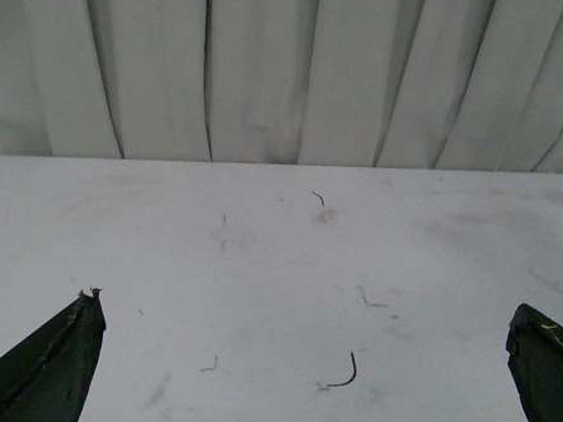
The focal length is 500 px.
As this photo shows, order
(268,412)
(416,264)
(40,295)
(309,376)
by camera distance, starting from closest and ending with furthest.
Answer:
1. (268,412)
2. (309,376)
3. (40,295)
4. (416,264)

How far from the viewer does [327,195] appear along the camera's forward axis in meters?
0.633

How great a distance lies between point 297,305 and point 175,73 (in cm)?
31.4

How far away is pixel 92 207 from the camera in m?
0.573

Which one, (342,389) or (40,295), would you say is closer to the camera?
(342,389)

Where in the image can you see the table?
(230, 264)

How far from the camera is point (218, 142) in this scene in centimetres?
66.2

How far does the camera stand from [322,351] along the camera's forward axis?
42.3 centimetres

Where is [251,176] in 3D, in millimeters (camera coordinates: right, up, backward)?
(-39, 46, -659)

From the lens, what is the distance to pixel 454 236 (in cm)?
58.1

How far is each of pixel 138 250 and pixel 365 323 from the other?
0.237 meters

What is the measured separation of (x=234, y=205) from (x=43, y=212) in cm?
21.9

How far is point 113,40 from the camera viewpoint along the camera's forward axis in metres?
0.561

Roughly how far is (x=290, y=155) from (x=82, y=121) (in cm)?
27.6

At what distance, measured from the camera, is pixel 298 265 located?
51.5cm

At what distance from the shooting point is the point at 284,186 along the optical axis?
0.647 meters

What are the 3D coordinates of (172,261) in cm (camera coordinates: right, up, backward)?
(-11.0, -5.1, -50.5)
